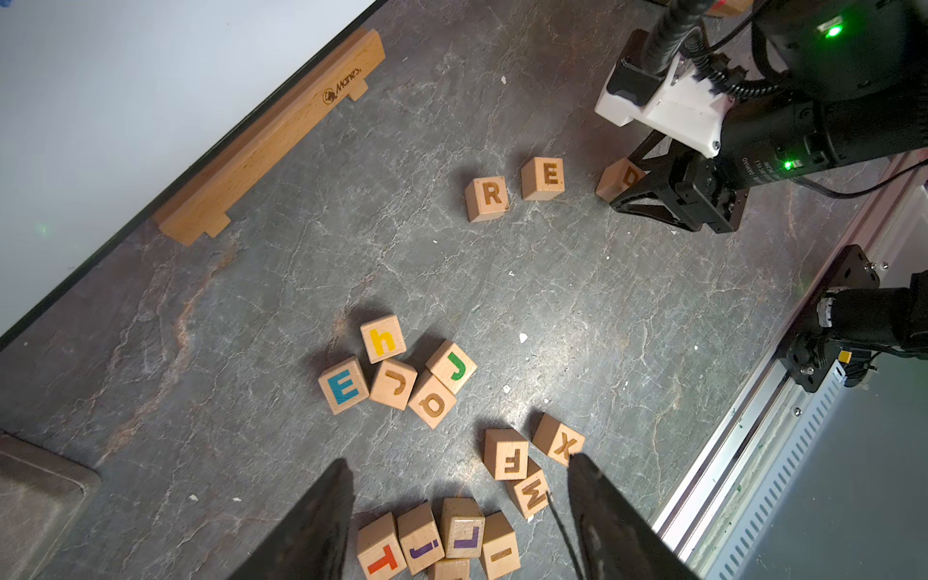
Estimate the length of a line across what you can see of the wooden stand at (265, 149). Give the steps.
Real size ≈ 18.9 cm
Opposite edges: (170, 237), (381, 42)
Apparent size = sqrt((381 - 170)^2 + (237 - 42)^2) = 287 px
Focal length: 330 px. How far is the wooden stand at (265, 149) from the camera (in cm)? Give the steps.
Distance from the camera = focal length * real size / apparent size = 330 * 18.9 / 287 = 21.7 cm
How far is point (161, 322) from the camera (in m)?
0.243
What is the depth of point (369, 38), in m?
0.233
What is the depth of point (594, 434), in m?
0.333
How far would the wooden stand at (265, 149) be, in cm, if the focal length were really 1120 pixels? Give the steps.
Distance from the camera = focal length * real size / apparent size = 1120 * 18.9 / 287 = 73.8 cm
